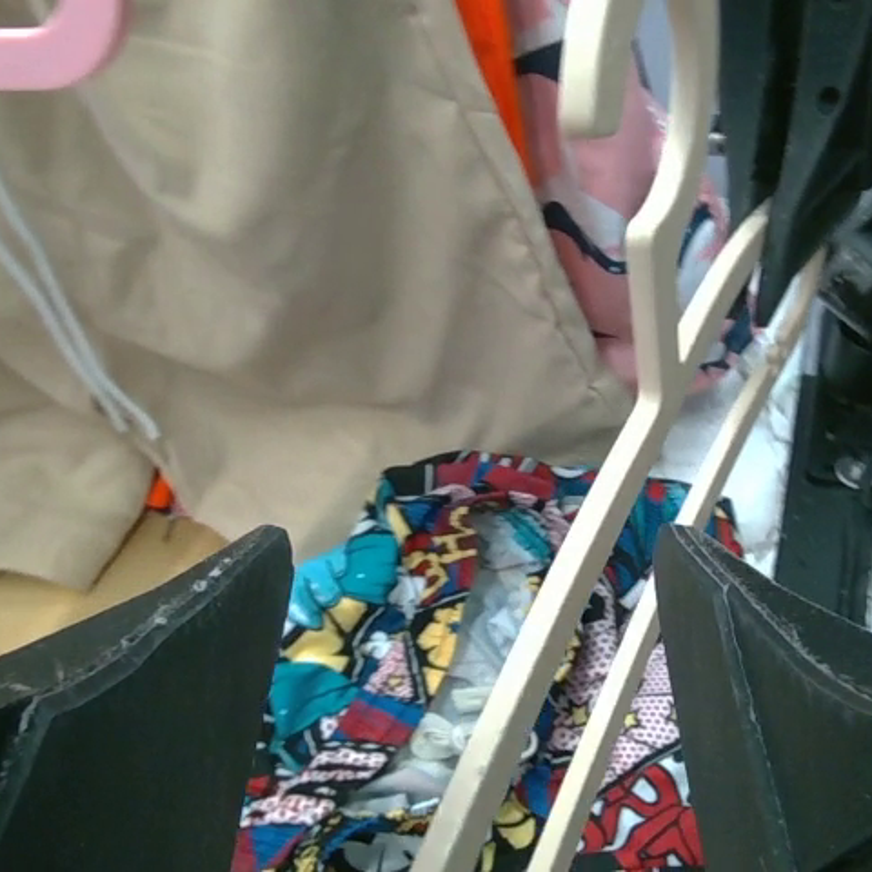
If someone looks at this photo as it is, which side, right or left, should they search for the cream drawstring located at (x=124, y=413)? left
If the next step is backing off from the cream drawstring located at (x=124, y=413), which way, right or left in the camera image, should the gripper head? right
